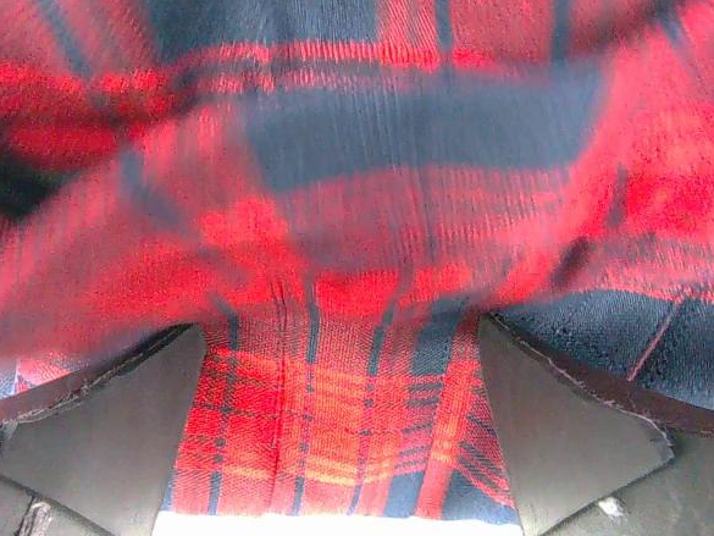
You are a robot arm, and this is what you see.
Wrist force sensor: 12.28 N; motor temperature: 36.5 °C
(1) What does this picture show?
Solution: A close-up view of red and dark blue plaid fabric, with two grey gripper fingers near the bottom of the frame.
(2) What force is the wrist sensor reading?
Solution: The wrist force sensor reads 12.28 N.
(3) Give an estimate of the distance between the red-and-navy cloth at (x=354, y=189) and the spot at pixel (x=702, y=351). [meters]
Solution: 0.111 m
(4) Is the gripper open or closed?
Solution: It is open.
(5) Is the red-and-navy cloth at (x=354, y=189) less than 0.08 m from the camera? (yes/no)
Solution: No
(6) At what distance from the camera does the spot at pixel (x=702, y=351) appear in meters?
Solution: 0.138 m
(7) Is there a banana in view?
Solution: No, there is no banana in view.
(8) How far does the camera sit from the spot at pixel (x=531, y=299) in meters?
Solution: 0.138 m
